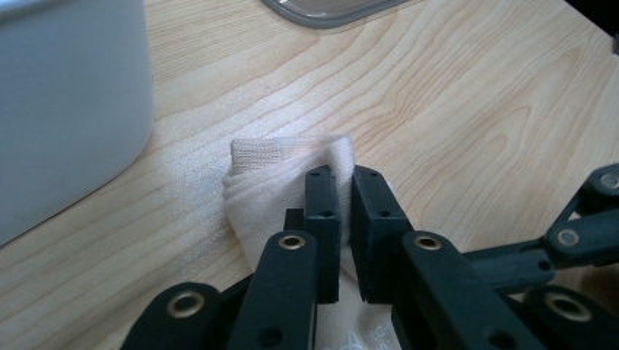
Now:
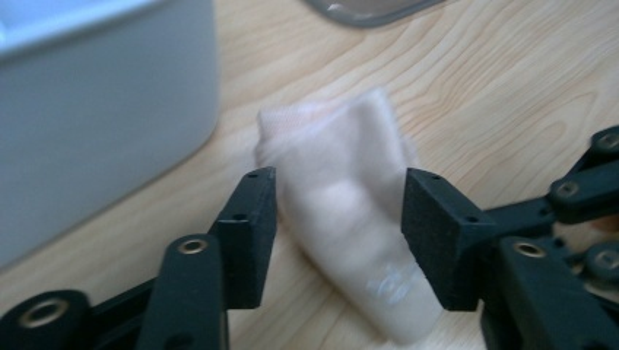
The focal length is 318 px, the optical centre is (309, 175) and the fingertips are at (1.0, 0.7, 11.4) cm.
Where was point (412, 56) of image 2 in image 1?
[367, 61]
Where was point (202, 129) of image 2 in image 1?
[133, 143]
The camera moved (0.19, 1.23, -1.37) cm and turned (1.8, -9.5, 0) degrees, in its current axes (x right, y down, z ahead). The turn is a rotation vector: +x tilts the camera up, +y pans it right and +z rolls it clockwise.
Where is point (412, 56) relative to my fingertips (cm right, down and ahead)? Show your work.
In image 1: (367, 61)
Lens distortion: small
Corrected for the turn = (367, 61) rotated by (-1.8, 9.5, 0) degrees = (423, 67)
Shift in x = 423 - 412 = 11 px
Pixels from centre = 423 - 309 = 114 px
Depth = (focal length * move right - pixels from centre * move ahead) / shift = (318 * 0.19 - 114 * (-1.37)) / 11 = (60.42 - (-156.18)) / 11 = 216.6 / 11 = 19.7 cm
Right of the camera = (x - centre x) * depth / focal length = (412 - 309) * 19.7 / 318 = 6.4 cm
Down from the camera = (y - centre y) * depth / focal length = (56 - 175) * 19.7 / 318 = -7.4 cm
From the fingertips = (right, down, depth) - fingertips = (6.4, -7.4, 19.7) - (1.0, 0.7, 11.4) = (5.4, -8.1, 8.3) cm
Between the fingers? no
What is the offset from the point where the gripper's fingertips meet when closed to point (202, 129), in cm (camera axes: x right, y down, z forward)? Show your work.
In image 1: (133, 143)
Lens distortion: small
Corrected for the turn = (133, 143) rotated by (-1.8, 9.5, 0) degrees = (197, 155)
Shift in y = 155 - 129 = 26 px
Pixels from centre = 155 - 175 = -20 px
Depth = (focal length * move down - pixels from centre * move ahead) / shift = (318 * 1.23 - (-20) * (-1.37)) / 26 = (391.14 - 27.4) / 26 = 363.74 / 26 = 14.0 cm
Right of the camera = (x - centre x) * depth / focal length = (202 - 309) * 14.0 / 318 = -4.7 cm
Down from the camera = (y - centre y) * depth / focal length = (129 - 175) * 14.0 / 318 = -2.0 cm
From the fingertips = (right, down, depth) - fingertips = (-4.7, -2.0, 14.0) - (1.0, 0.7, 11.4) = (-5.7, -2.7, 2.6) cm
Between the fingers? no
